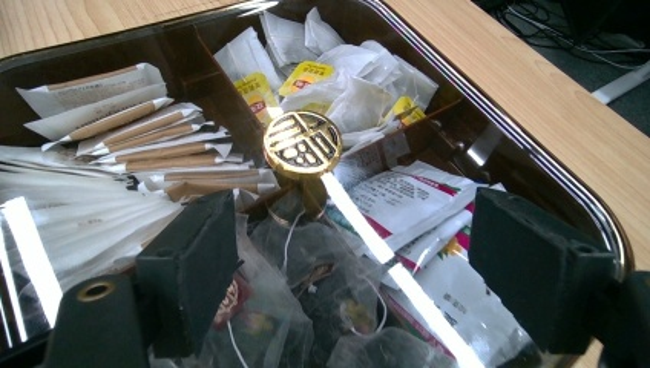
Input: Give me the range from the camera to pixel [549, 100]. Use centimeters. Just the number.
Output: 30.6
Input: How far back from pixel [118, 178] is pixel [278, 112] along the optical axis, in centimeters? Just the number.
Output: 3.4
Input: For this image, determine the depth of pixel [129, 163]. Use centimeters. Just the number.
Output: 16.5
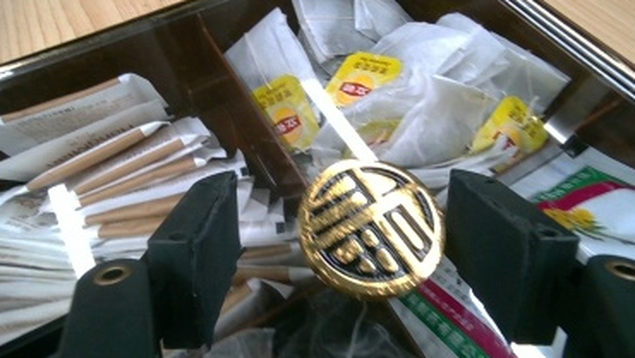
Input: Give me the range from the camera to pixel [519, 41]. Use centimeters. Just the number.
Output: 16.8
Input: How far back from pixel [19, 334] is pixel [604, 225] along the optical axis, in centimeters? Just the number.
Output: 2.7
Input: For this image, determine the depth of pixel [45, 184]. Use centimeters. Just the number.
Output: 13.6
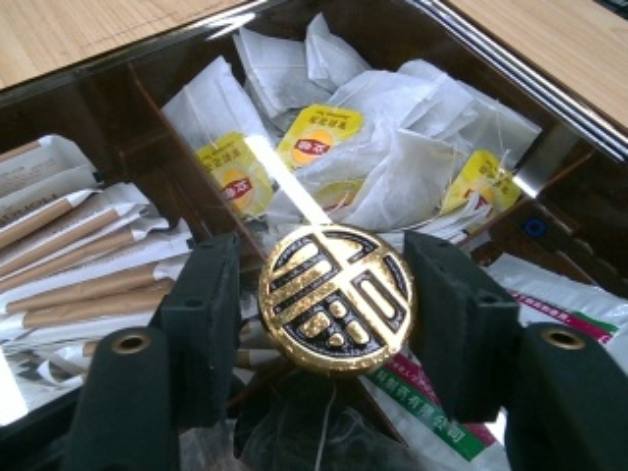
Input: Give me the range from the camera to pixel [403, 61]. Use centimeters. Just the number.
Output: 20.3
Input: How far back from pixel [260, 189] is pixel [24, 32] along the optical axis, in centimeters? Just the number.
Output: 8.2
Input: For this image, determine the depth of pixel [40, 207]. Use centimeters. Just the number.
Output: 13.8
